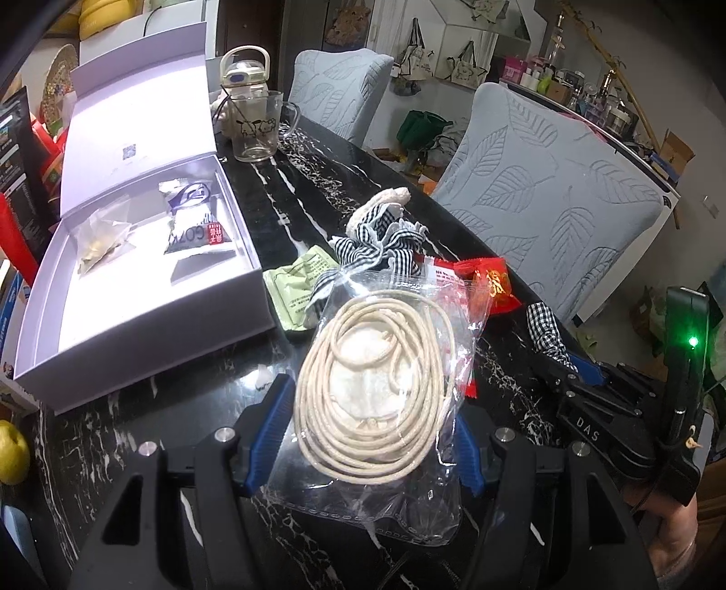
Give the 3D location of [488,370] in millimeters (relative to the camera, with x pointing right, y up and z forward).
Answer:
(99, -50, 199)

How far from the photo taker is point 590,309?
1.176 m

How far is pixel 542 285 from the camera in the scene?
0.438 metres

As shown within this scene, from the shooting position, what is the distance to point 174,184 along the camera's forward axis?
9.18 inches

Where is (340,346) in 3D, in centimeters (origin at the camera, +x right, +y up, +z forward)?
(-0.9, -1.7, 12.1)

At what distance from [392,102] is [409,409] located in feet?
7.346

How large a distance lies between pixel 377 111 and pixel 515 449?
221.1cm

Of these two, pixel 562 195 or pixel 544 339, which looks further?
pixel 562 195

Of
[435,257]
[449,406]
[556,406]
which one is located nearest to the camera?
[449,406]

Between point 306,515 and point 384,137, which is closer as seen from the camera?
point 306,515

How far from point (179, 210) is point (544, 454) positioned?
0.983 feet

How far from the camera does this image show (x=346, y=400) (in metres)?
0.106

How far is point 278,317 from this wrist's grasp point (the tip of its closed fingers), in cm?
9.9

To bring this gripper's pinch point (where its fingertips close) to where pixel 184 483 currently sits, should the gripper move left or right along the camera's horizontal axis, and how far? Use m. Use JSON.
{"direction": "left", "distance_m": 0.053}

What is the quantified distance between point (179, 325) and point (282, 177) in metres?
0.275

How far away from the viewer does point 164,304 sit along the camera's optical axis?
127 mm

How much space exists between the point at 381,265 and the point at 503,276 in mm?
117

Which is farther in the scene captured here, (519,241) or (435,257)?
(519,241)

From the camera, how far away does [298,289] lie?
8.05 inches

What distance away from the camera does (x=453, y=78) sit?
1619mm

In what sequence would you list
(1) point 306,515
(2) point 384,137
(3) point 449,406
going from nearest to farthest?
(3) point 449,406, (1) point 306,515, (2) point 384,137

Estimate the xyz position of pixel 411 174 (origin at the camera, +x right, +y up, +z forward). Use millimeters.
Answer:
(333, 872, 1678)

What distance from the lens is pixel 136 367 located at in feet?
0.461

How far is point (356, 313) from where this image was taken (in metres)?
0.127

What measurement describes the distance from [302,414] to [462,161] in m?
0.596

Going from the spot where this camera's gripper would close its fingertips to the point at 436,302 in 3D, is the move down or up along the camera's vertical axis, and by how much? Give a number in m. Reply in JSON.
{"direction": "up", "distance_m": 0.036}

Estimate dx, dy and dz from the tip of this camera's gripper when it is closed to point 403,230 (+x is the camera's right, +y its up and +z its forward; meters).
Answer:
(0.031, 0.091, 0.069)
